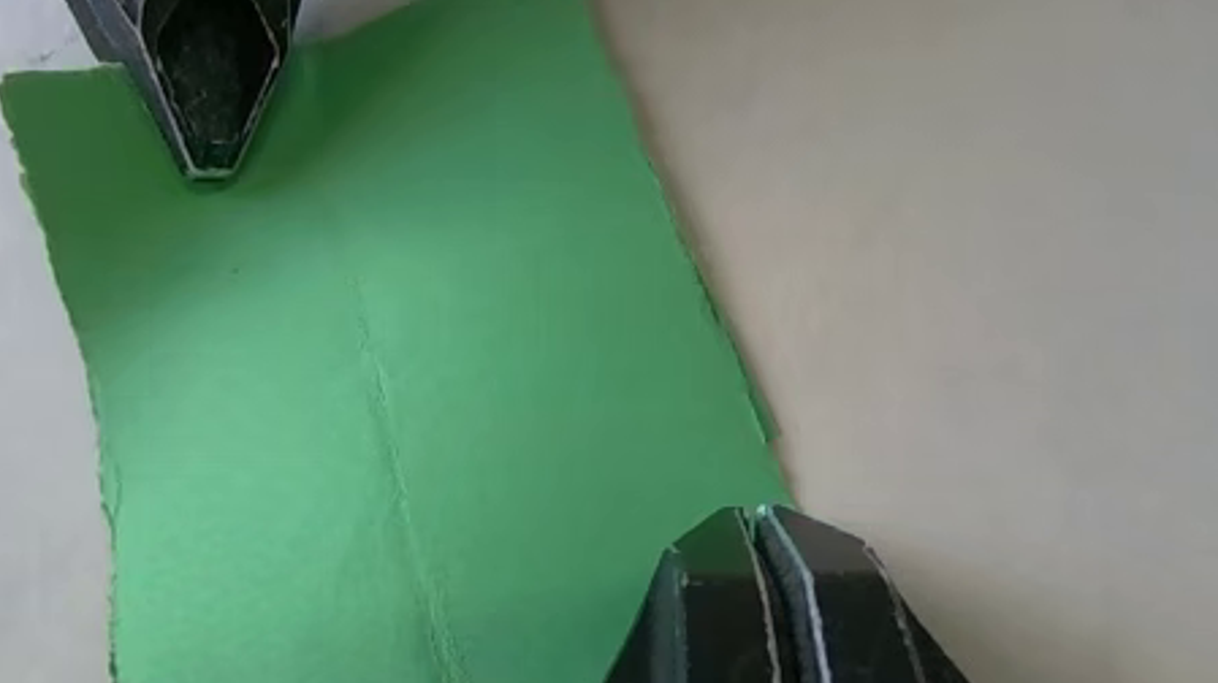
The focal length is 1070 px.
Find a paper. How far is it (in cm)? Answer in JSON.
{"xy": [419, 388], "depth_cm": 11.1}
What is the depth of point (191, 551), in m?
0.109
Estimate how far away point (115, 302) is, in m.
0.128
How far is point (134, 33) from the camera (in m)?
0.119
